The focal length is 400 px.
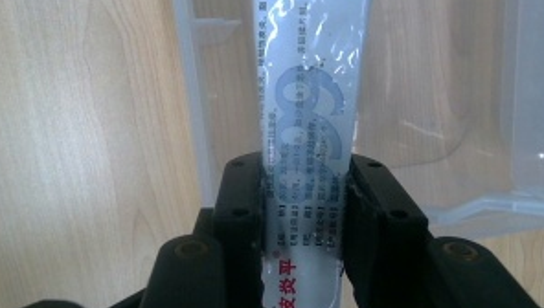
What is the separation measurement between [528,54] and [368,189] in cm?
25.1

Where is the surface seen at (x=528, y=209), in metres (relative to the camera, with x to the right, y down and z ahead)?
(0.189, 0.042, 0.297)

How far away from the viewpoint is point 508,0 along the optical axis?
26.3 cm

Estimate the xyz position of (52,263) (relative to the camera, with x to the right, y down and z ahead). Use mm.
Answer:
(-138, 69, 243)

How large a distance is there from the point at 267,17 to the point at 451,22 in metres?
0.22

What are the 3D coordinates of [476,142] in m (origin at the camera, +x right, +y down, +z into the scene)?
(0.142, -0.008, 0.281)

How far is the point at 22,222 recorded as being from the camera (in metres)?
0.23

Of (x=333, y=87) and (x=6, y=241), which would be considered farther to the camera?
(x=6, y=241)

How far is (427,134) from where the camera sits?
0.27 m

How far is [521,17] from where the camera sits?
0.877 feet

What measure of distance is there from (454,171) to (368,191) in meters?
0.22

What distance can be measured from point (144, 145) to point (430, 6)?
19.8cm

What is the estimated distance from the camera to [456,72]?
0.877 feet

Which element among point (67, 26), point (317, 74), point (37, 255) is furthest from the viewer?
point (37, 255)

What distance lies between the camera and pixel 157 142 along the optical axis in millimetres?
241

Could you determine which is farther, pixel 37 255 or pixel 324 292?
pixel 37 255

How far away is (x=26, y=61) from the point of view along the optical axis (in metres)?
0.22

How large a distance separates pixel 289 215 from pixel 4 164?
21.0 centimetres

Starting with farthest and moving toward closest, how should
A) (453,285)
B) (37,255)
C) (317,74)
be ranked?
(37,255), (317,74), (453,285)

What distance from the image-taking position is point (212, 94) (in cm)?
24.1

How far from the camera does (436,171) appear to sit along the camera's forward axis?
0.28 m

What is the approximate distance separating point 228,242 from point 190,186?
17.9 centimetres

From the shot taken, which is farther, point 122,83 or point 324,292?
point 122,83
